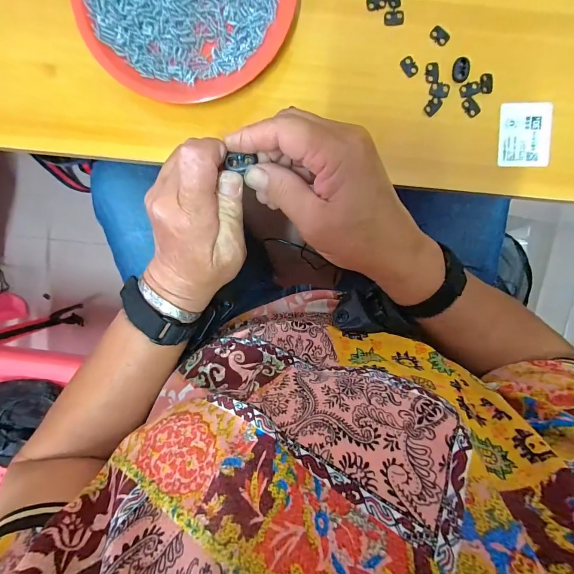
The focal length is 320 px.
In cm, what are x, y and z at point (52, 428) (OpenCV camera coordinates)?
(-19.2, 11.6, 26.2)

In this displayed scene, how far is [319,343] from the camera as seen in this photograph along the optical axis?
0.26 metres

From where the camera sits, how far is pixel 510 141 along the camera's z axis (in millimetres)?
313

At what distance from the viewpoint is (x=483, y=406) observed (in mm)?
214

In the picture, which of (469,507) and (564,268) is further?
(564,268)

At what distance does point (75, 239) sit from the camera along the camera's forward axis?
2.786 ft

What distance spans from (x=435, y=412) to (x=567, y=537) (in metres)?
0.07

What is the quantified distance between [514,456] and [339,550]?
0.339 ft

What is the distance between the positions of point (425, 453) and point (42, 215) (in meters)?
0.98

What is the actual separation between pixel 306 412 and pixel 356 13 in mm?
356

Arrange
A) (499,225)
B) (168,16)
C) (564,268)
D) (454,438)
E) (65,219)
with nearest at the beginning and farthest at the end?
(454,438)
(168,16)
(499,225)
(564,268)
(65,219)

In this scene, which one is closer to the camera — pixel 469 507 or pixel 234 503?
pixel 469 507

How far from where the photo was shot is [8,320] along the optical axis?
827mm

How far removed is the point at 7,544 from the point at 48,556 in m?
0.05

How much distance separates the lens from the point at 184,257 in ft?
0.71

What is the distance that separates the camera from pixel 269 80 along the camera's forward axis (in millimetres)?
307

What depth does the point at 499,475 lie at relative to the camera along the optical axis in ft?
0.53

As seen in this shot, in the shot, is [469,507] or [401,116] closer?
[469,507]

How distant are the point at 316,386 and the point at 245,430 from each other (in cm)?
5.3

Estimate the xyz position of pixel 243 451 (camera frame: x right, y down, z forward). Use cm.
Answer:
(-2.5, 9.5, 18.5)

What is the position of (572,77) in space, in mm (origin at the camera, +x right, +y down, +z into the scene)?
(268, -198, 301)

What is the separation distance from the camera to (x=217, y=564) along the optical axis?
0.15 m

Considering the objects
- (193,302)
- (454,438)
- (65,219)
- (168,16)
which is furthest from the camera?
(65,219)
